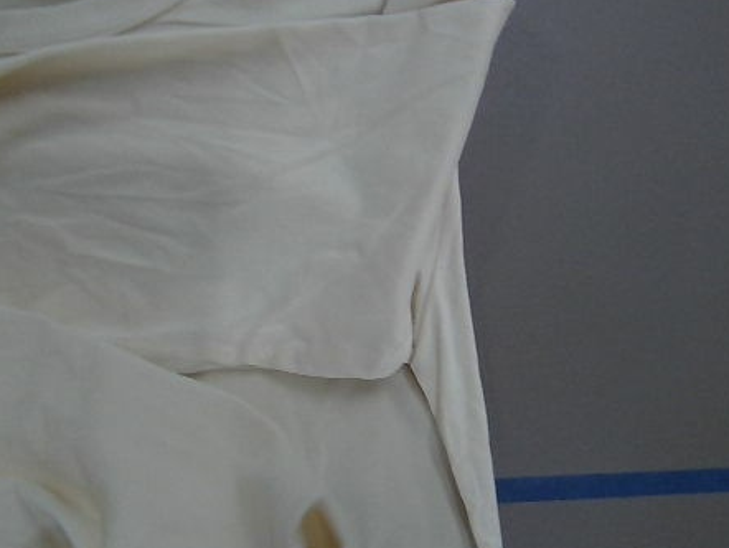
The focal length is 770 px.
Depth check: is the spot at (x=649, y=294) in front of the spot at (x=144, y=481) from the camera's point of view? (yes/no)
No.
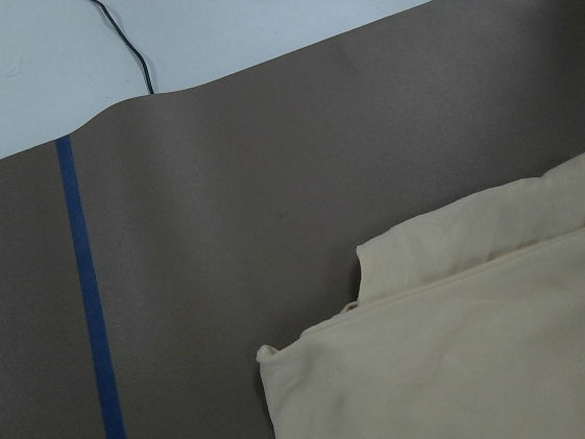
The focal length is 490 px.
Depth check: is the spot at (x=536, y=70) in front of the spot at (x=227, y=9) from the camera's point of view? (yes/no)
Yes.
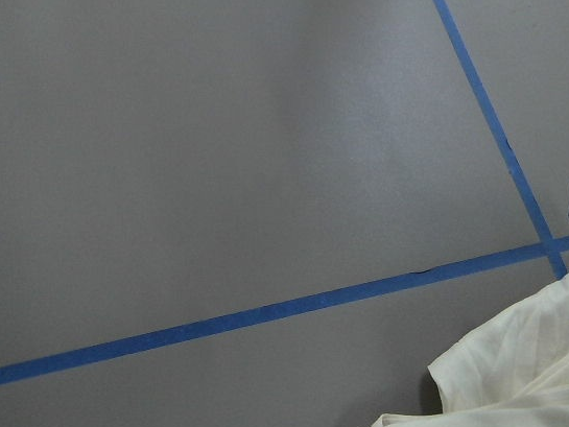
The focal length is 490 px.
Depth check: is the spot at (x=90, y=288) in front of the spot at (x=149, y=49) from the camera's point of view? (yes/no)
Yes.
